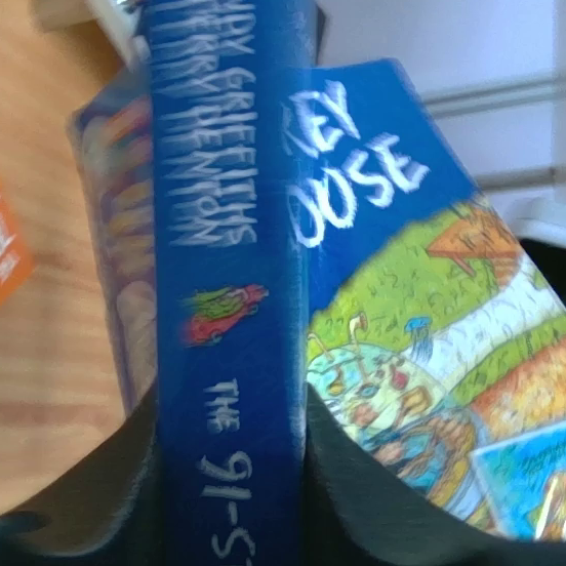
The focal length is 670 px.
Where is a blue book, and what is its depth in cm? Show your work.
Pixel: (229, 11)
Endpoints: (158, 305), (304, 305)
Span in pixels = 304 - 158 = 146 px
True span ~ 2.3 cm
Distance = focal length * true span / span in pixels = 670 * 2.3 / 146 = 10.6 cm
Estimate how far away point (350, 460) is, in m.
0.099
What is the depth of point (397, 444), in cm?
14.8
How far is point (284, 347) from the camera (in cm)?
10.3
